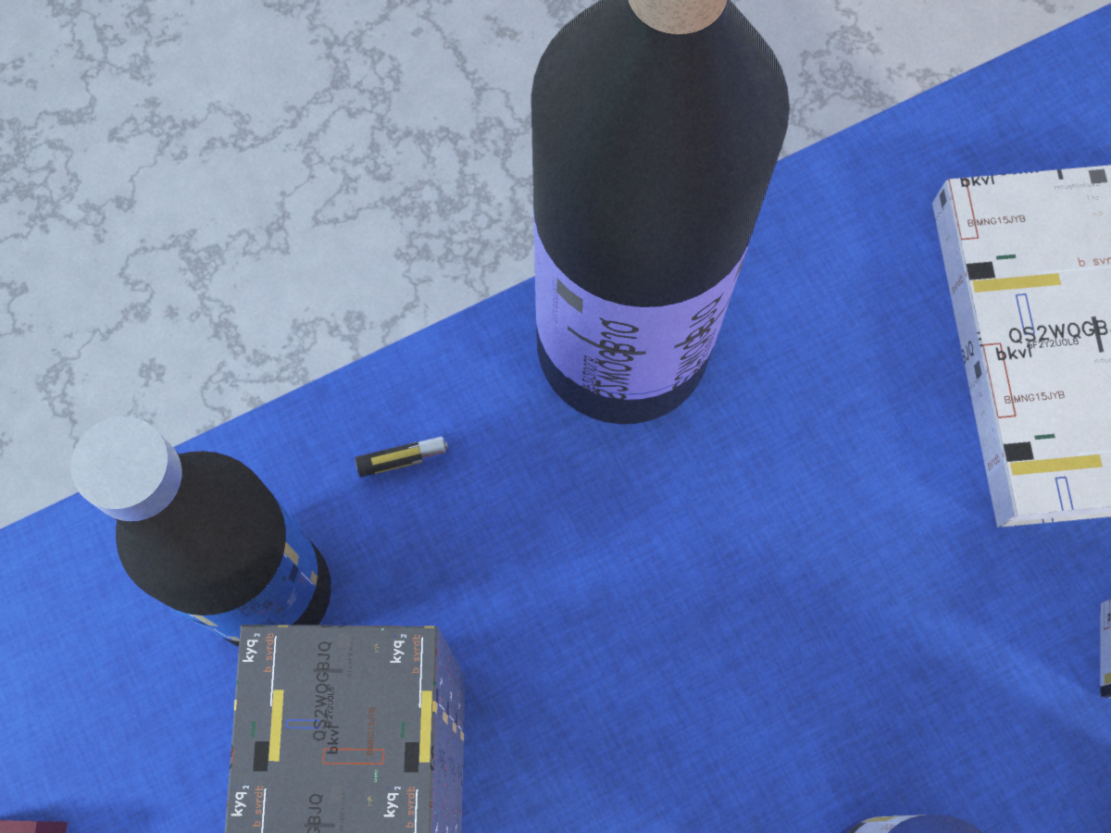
(1) How far is the spot at pixel column 767, row 390 to the bottle at column 201, row 531? Reply in plain English.
Solution: About 311mm.
(2) If I'm looking through this camera, how far away is the bottle at column 201, row 531? Reply in plain English.
Solution: It's roughly 463mm from the lens.
(3) Based on this photo, what's the distance between the battery at column 401, row 456 and the spot at pixel column 455, row 782? Reply in plain English.
Solution: My estimate is 161mm.
(4) Say the depth of the battery at column 401, row 456. Reply in plain English.
Solution: Depth: 644mm.
